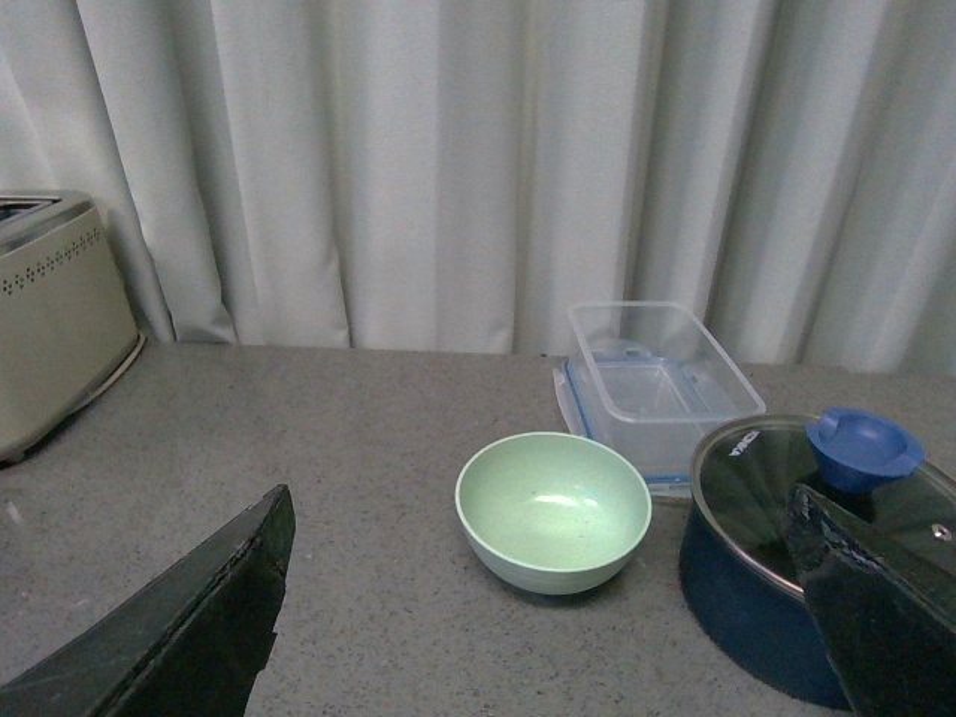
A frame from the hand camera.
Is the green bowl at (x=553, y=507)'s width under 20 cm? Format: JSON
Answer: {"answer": true}
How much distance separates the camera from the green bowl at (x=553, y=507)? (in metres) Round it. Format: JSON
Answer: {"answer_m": 0.47}
